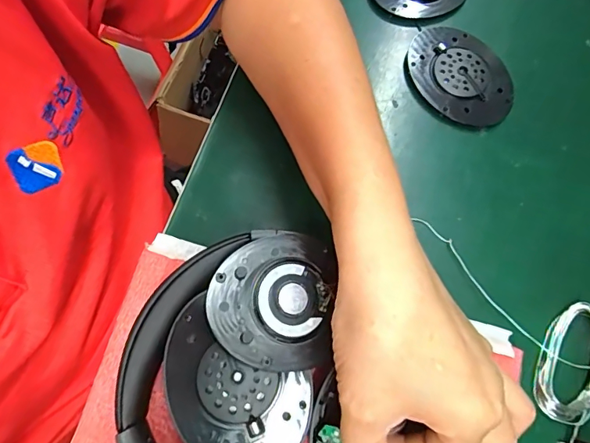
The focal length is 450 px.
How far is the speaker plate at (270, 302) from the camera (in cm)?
23.9
